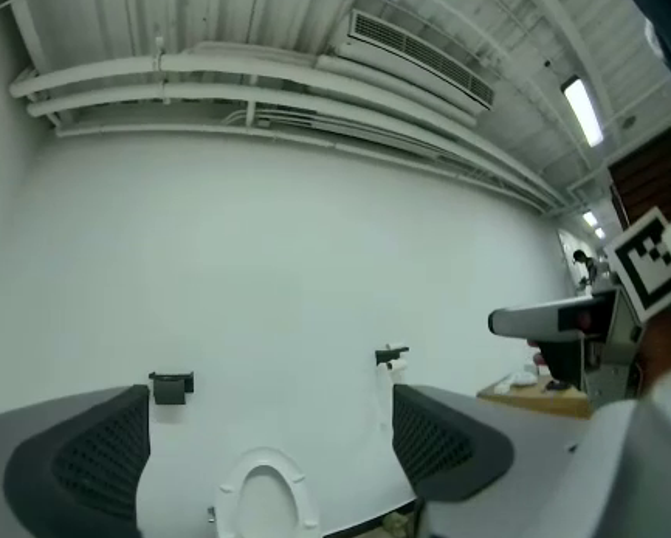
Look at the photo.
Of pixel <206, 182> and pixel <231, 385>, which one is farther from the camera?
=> Pixel <206, 182>.
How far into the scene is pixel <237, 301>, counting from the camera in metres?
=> Roughly 1.02m.
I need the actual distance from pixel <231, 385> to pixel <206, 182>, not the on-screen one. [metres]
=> Roughly 1.09m.
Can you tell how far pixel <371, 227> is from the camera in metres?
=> Roughly 1.54m.
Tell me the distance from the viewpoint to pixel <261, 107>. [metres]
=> Roughly 1.26m.
